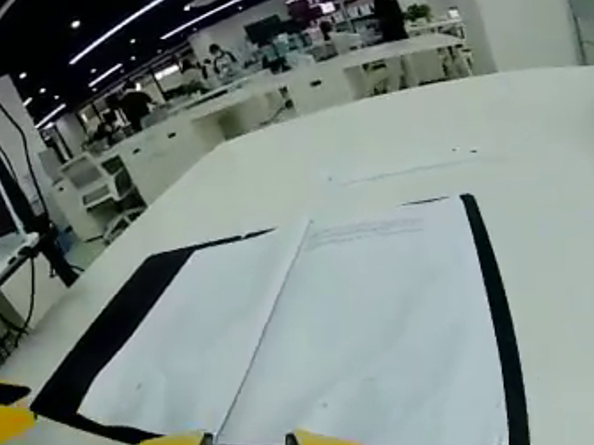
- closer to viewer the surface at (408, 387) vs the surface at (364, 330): the surface at (408, 387)
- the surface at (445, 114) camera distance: 699 mm
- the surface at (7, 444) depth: 268 mm
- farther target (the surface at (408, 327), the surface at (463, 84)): the surface at (463, 84)
